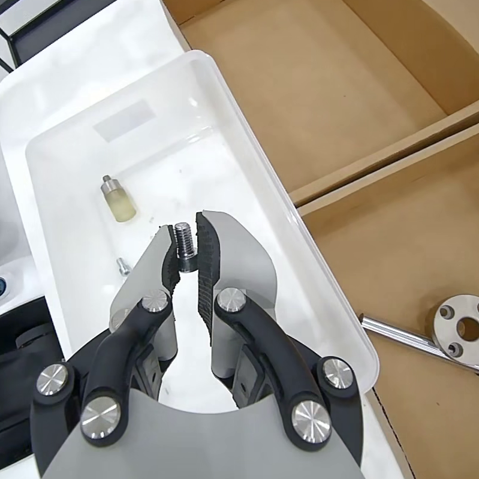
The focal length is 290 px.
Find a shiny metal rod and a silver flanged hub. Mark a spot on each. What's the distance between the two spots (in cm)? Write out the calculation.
Shiny metal rod: pixel (406, 337), depth ≈ 24.6 cm
Silver flanged hub: pixel (470, 331), depth ≈ 23.4 cm
Gap across the image ≈ 5.3 cm
Depth gap = 24.6 − 23.4 = 1.2 cm
Distance = √(gap across the image² + depth gap²) = √(5.3² + 1.2²) = 5.4 cm
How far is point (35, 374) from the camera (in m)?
0.677
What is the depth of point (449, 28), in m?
0.246
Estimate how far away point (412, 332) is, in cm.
25.2
